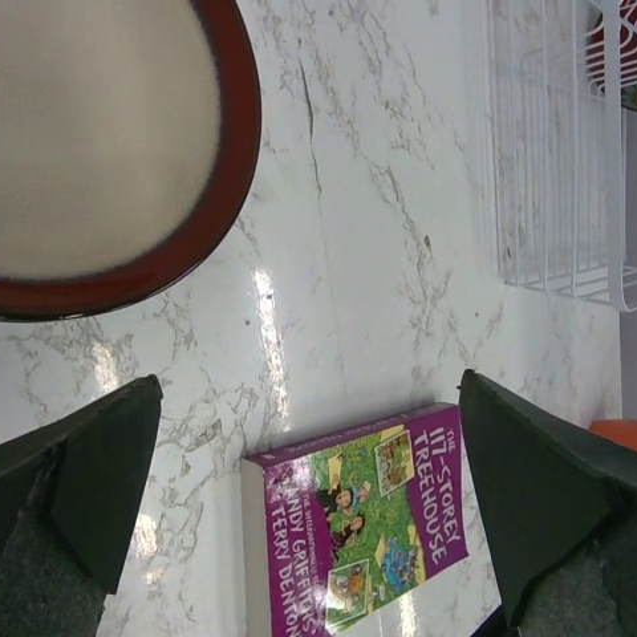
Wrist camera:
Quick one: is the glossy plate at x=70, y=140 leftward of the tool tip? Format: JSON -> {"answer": true}
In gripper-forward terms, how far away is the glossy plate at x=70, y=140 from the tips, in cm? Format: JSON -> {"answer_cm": 12.0}
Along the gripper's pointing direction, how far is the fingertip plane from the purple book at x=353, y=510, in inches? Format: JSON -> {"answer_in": 1.8}
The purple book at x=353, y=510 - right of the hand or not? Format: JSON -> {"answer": true}
